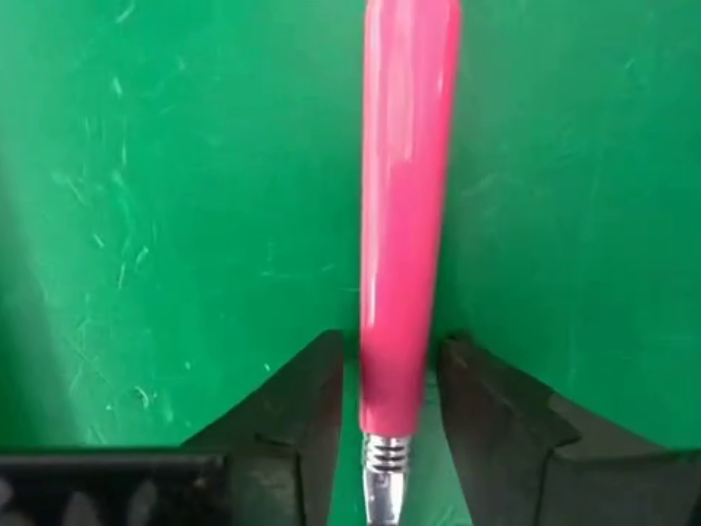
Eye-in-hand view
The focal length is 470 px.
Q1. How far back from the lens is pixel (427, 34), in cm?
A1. 7.8 centimeters

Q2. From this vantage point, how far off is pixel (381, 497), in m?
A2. 0.107 meters

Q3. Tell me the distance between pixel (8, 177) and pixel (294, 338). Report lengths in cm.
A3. 7.3 centimeters

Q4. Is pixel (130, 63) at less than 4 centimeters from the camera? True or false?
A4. false

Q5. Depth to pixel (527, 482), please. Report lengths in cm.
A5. 6.3 centimeters

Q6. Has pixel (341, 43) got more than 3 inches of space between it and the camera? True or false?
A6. true

